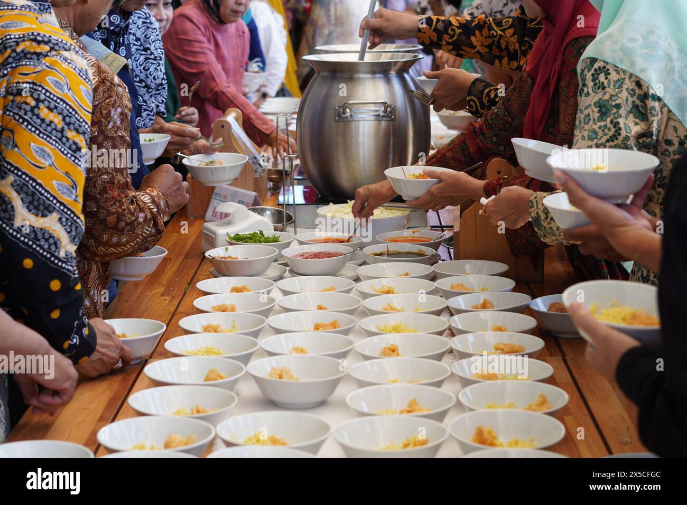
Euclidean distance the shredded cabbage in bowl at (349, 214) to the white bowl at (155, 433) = 101 cm
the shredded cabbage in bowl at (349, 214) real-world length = 21 cm
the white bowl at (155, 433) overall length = 18 cm
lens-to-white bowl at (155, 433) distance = 185 cm
